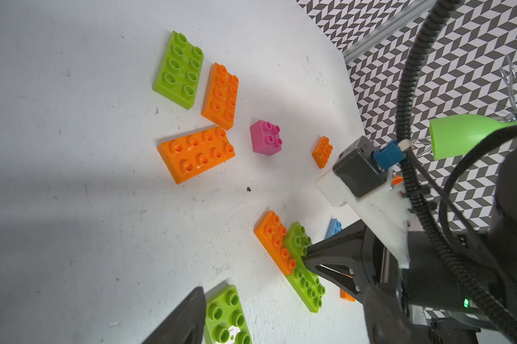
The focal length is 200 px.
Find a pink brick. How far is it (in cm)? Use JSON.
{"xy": [266, 141], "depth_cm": 23.9}
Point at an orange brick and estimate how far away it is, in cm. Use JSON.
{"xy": [191, 153], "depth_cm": 17.4}
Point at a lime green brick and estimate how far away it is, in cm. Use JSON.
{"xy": [179, 74], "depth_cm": 18.4}
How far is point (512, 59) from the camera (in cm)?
52.6
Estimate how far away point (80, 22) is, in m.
0.145
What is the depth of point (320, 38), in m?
0.569
